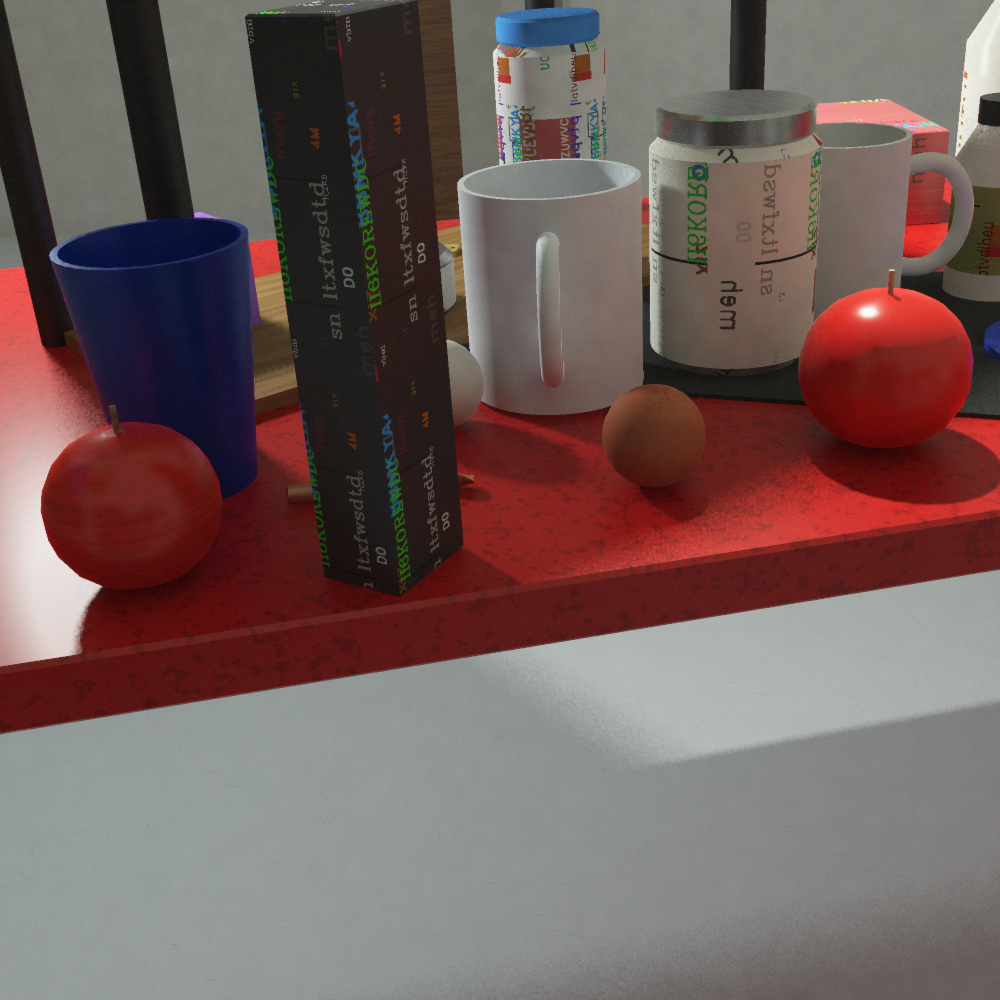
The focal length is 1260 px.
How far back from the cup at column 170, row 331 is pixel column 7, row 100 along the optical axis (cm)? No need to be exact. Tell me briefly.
Estimated 19 centimeters.
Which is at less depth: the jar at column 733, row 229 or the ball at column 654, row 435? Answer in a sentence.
The closer one is the ball.
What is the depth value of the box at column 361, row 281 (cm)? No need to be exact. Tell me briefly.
41 centimeters, roughly.
